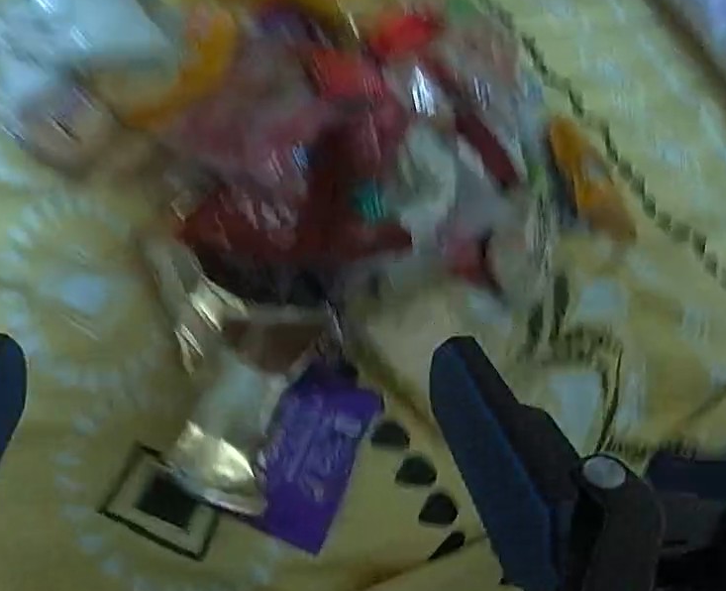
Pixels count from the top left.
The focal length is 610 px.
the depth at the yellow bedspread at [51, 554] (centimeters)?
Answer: 16.3cm
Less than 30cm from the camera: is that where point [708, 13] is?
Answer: no
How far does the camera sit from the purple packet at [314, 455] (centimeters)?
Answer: 22.1cm
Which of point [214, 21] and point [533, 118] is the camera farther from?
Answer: point [533, 118]
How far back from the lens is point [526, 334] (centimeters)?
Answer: 30.9cm
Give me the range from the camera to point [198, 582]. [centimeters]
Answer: 18.4cm
